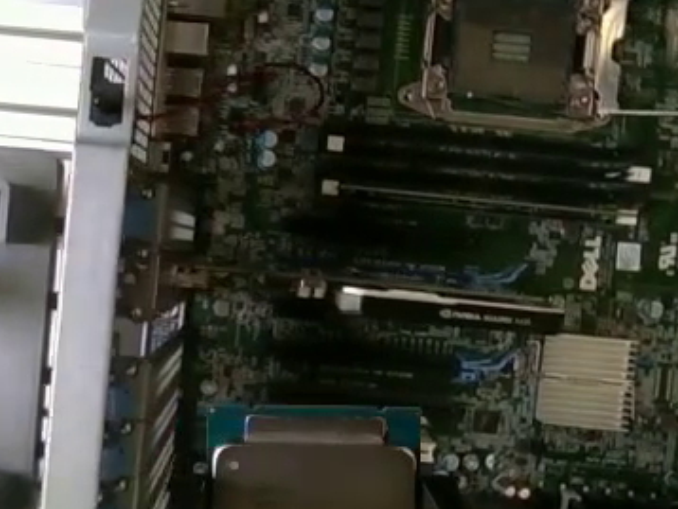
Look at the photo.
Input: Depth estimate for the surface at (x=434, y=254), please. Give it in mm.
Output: about 374 mm
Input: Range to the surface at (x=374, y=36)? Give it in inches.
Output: about 14 in
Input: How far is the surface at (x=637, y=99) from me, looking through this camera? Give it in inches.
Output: about 15 in
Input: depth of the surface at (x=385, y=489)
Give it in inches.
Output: about 6 in
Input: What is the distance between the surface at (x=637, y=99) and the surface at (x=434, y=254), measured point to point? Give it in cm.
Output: about 12 cm
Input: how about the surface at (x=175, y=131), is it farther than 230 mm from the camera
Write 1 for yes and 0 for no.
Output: 1
